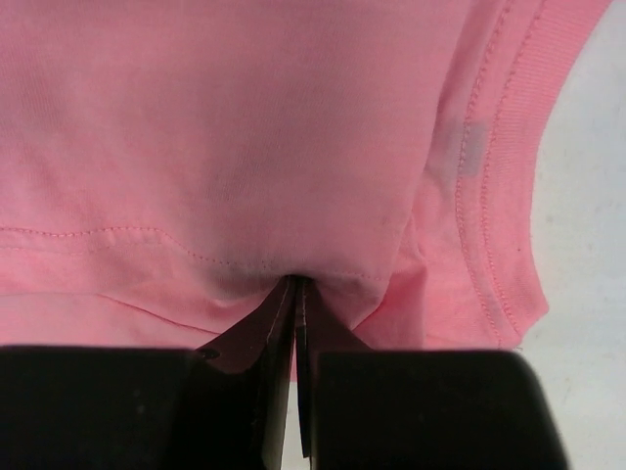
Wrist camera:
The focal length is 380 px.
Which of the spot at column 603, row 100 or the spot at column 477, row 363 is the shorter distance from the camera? the spot at column 477, row 363
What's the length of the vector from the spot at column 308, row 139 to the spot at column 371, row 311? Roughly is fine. ~3 inches
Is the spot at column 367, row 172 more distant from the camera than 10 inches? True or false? false
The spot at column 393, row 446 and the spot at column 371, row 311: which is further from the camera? the spot at column 371, row 311
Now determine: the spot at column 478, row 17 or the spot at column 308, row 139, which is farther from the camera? the spot at column 308, row 139
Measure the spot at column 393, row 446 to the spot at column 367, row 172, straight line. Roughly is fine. ~4 inches
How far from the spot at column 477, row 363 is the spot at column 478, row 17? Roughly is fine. ~4 inches
